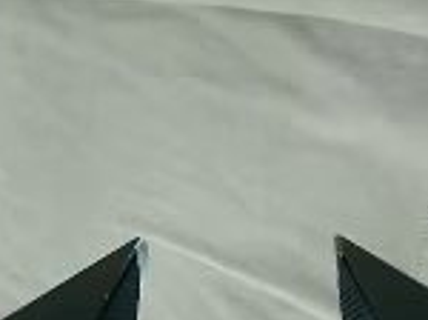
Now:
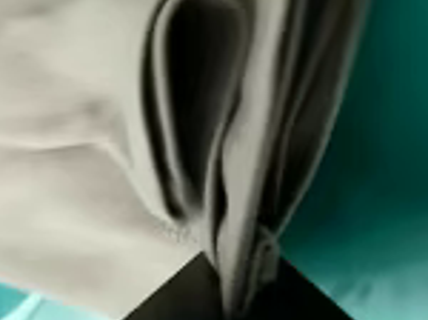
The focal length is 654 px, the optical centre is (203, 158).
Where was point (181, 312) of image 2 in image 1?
on the gripper
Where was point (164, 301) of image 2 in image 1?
on the gripper
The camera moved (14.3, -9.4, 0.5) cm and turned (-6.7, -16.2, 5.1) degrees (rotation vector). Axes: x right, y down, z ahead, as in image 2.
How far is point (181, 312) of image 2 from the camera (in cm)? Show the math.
In image 1: it moves with the camera, so can't triangulate
Estimated depth: about 12.2 cm
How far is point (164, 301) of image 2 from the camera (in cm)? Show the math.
In image 1: it moves with the camera, so can't triangulate
Estimated depth: about 12.7 cm
